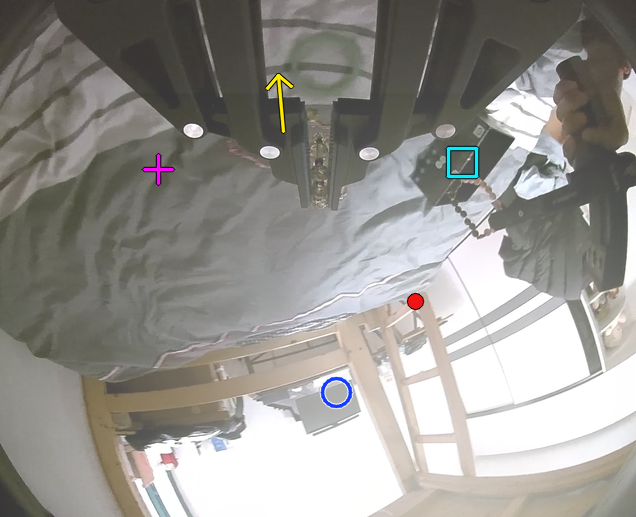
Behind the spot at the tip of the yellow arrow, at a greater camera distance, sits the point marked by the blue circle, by 64.2 in.
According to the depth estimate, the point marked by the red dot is 32.6 in from the camera.
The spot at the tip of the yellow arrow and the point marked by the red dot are 32.2 in apart.
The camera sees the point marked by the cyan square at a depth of 11.6 in.
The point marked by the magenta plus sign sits 8.5 in from the camera.
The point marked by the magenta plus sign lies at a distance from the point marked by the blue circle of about 80.3 in.
